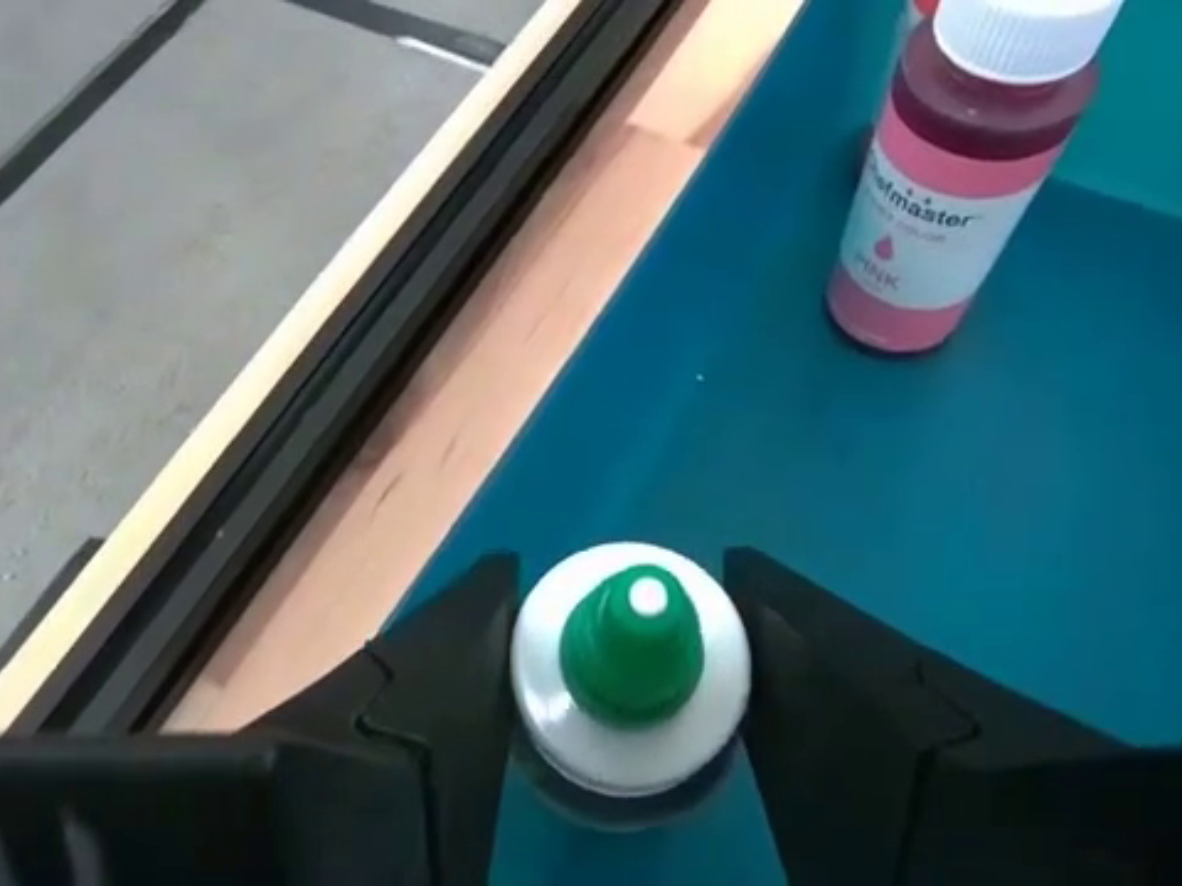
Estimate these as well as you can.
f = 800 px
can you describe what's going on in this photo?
a black gripper is holding a bottle upright, seen from above, over a smooth work surface. another bottle with a printed label stands further back, with part of one more behind it. a wooden edge runs along the side, and there's a grey tiled floor beyond it.
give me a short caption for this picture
a robot-style gripper grasping a small bottle near another bottle of food coloring.
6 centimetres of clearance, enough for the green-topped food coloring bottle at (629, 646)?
Yep
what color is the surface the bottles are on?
the surface is a deep teal blue.
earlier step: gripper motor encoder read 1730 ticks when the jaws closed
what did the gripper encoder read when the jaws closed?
1730 ticks
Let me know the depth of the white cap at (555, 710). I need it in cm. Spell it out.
Nine centimetres
